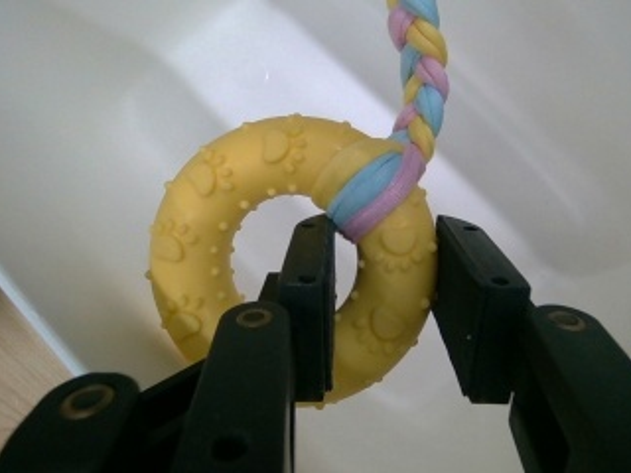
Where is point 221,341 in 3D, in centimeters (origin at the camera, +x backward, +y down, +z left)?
(-6.6, 1.6, 1.4)

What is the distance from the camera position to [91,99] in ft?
0.72

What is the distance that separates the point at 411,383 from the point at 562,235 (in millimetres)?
109

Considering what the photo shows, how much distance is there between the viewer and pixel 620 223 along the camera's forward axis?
20.7cm

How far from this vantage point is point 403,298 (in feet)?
0.30

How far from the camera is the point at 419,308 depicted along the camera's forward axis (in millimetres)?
93

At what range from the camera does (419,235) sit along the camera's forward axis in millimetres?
92

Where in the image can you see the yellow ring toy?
[279, 245]

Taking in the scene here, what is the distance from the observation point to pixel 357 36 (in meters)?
0.23

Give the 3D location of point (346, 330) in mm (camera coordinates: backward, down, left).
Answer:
(-95, 21, -7)

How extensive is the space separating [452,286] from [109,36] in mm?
208

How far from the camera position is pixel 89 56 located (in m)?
0.21

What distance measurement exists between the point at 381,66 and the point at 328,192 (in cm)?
16.2

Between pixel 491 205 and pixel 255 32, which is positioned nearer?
pixel 491 205

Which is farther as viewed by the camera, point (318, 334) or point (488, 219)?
point (488, 219)

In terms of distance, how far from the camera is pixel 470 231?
92mm

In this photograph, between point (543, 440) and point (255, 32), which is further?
point (255, 32)

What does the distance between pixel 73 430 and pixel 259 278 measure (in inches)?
6.43
